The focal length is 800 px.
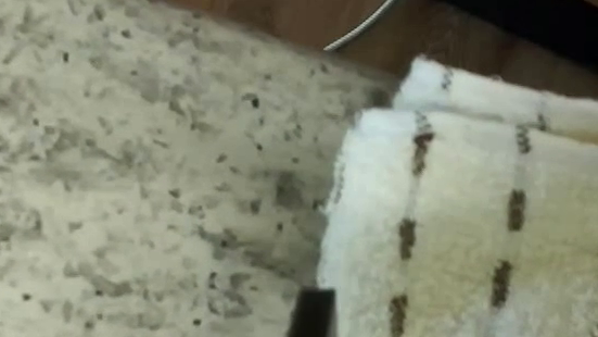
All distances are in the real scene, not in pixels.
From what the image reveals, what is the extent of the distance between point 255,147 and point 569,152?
3.42 inches

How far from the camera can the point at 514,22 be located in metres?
0.984

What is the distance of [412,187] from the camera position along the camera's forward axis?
15.8 centimetres

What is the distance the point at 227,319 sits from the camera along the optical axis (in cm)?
20.6

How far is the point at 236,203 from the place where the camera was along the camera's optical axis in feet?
0.677

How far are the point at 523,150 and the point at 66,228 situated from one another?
122 millimetres

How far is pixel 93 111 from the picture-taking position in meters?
0.213

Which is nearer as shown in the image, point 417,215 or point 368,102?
point 417,215

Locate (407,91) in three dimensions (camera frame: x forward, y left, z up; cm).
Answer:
(16.8, -2.3, 1.6)

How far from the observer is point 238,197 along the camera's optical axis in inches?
8.13

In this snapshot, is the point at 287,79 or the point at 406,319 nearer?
the point at 406,319

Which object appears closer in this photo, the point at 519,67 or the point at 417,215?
the point at 417,215

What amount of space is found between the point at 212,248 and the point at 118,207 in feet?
0.086

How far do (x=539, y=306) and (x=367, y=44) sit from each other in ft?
3.039

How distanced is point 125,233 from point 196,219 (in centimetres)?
1.9

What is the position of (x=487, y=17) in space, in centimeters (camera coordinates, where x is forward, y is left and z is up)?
(99.1, -23.7, 18.8)

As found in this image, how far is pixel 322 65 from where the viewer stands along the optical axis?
206 millimetres

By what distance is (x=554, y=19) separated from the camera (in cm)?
97.5

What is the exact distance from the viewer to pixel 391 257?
160 mm

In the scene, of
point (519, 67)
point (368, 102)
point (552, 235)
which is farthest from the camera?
point (519, 67)

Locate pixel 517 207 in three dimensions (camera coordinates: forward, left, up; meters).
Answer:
(0.151, -0.042, -0.007)

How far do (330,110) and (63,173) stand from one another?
7.0cm

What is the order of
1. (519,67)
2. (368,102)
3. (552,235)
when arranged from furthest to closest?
(519,67) → (368,102) → (552,235)
